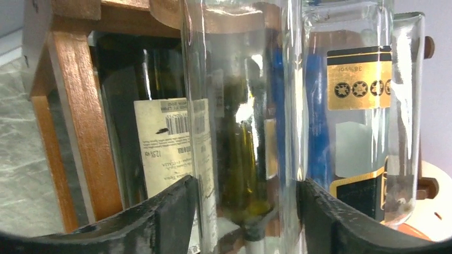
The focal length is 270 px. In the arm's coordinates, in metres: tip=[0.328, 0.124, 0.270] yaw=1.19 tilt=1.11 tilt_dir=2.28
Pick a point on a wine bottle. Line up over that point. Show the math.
Wine bottle: at (346, 24)
Spot straight below the gripper: (249, 180)
Error right in the image ≈ 0.051 m
Error up in the image ≈ 0.096 m
Image right, in the arm's axes = (cos(yaw), sin(yaw)) = (cos(1.19), sin(1.19)) = (0.372, 0.928)
Image up, in the arm's axes = (-sin(yaw), cos(yaw)) = (-0.928, 0.372)
Move = error right × image right + error up × image up = 0.051 × (0.372, 0.928) + 0.096 × (-0.928, 0.372) = (-0.070, 0.083) m
Target = tip + move = (0.328, 0.124) + (-0.070, 0.083) = (0.258, 0.207) m
Length of the move = √((-0.070)² + 0.083²) = 0.109 m
Lined up before the move (within 0.02 m)? 0.109 ≥ 0.02, so no
